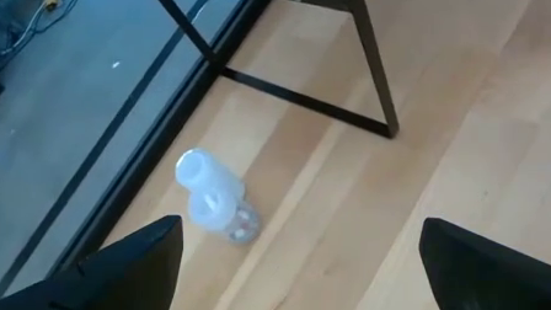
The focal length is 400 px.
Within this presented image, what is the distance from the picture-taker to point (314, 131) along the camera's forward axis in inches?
13.85

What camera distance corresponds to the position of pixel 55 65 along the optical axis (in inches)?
89.51

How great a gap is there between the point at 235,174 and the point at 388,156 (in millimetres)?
135

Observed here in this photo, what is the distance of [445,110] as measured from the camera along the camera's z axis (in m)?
0.313

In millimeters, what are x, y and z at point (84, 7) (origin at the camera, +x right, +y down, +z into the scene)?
(-1172, -899, 2429)

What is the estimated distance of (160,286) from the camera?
90 millimetres

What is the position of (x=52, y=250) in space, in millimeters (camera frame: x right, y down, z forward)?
(-942, 402, 1630)

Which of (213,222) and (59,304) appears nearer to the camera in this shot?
(59,304)

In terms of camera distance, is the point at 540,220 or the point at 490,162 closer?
the point at 540,220

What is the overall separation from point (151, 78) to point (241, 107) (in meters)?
1.588

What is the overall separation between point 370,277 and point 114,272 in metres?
0.237

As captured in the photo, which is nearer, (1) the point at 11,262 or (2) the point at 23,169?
(1) the point at 11,262

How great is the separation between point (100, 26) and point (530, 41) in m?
2.380

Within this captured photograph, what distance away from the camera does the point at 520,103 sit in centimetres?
29.2

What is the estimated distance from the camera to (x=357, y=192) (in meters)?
0.311

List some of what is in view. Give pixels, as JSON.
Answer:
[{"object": "clear bottle", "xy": [213, 196]}]

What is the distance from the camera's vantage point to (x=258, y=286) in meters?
0.308

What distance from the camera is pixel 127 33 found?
2114 millimetres
